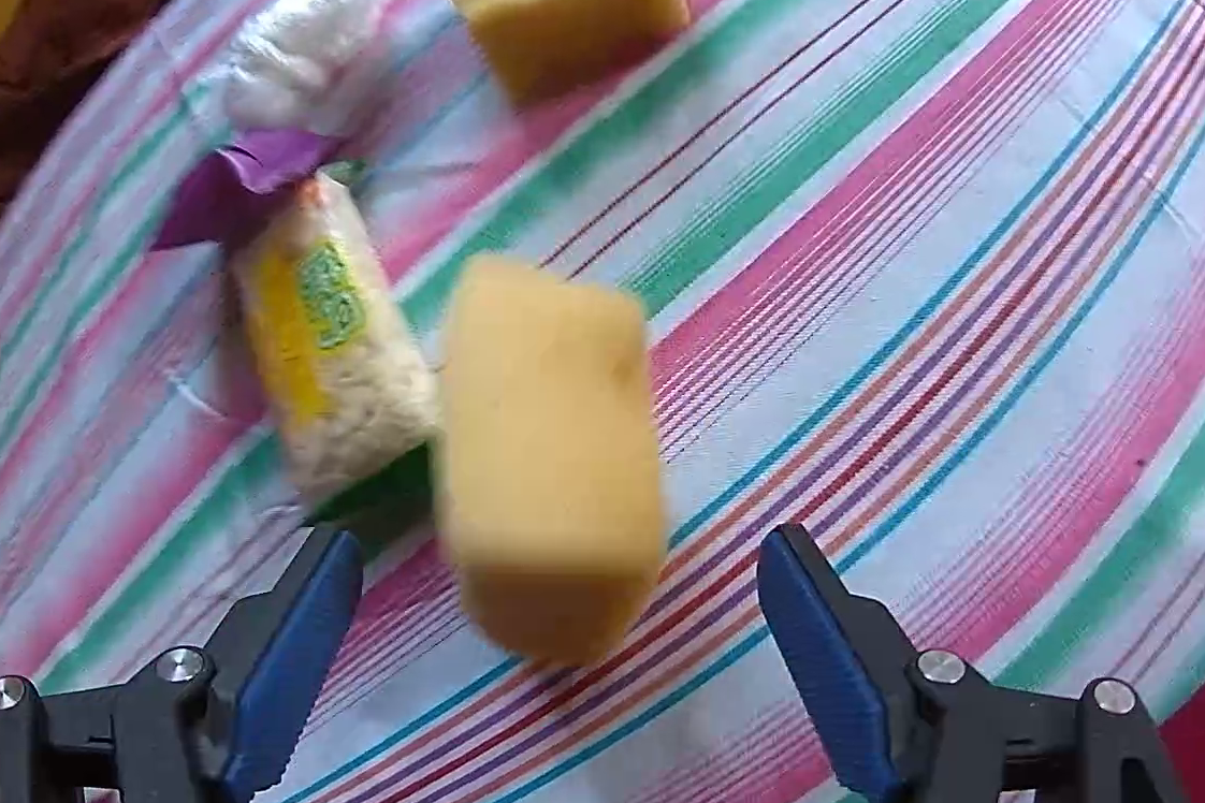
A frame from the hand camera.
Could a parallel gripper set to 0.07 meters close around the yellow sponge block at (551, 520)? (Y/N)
Y
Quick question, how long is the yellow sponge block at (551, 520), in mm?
about 82 millimeters
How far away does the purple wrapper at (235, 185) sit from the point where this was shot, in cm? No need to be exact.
about 18 centimeters
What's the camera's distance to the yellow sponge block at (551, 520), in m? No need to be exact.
about 0.11 meters
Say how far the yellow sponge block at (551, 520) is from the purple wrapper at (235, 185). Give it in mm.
about 146 millimeters
